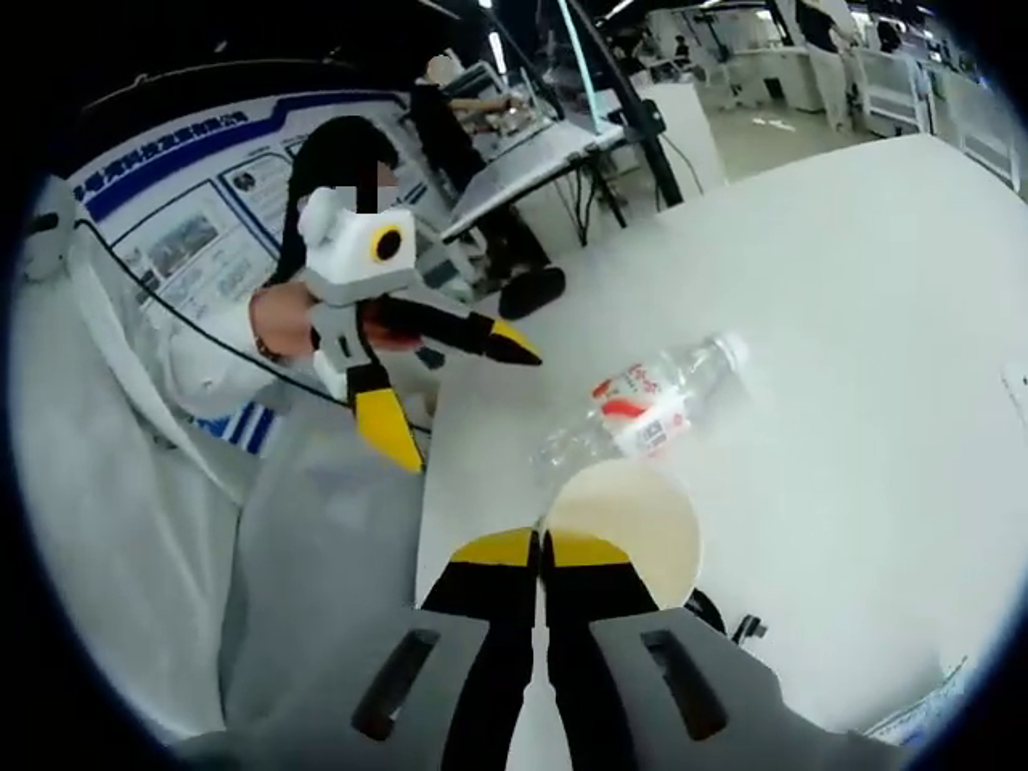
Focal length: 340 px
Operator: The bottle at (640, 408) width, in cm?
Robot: 5.9cm
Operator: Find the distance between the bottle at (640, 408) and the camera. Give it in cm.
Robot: 20.6cm
